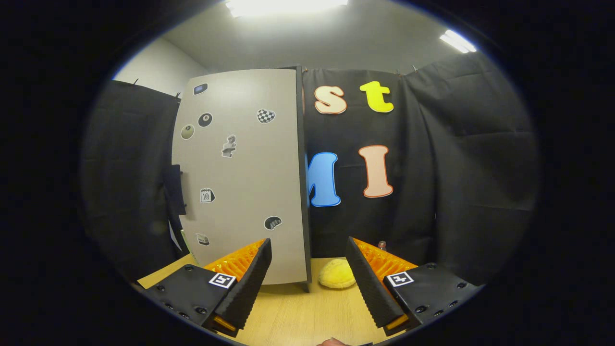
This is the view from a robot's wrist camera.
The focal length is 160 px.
Q: What depth does the camera see pixel (403, 148) at in meters? Digits only.
A: 0.779
Q: Which is further into the scene, the shoe cabinet door @ (240, 173) or pixel (338, 240)?
A: pixel (338, 240)
Q: How far is pixel (396, 130) from where the picture was taken in meters? Digits only.
A: 0.788
